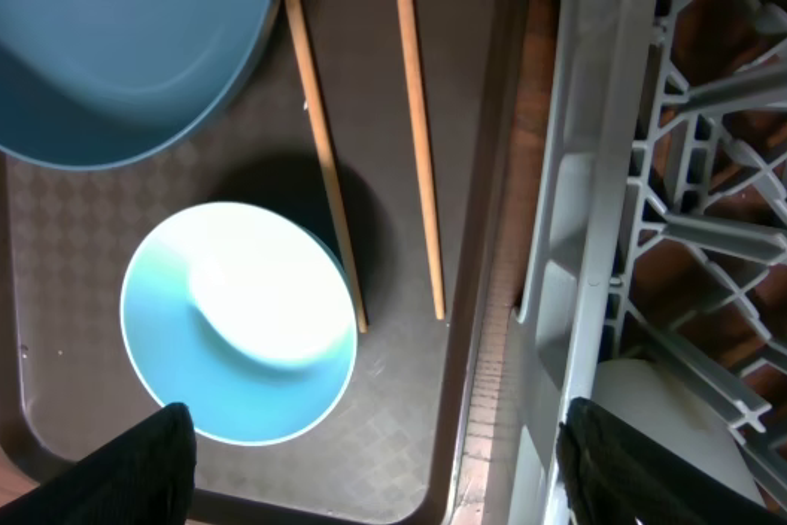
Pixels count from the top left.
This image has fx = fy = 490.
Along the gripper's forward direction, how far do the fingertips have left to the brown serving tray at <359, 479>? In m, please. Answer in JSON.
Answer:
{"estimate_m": 0.134}
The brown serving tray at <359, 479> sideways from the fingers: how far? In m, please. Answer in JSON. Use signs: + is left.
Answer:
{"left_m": 0.007}
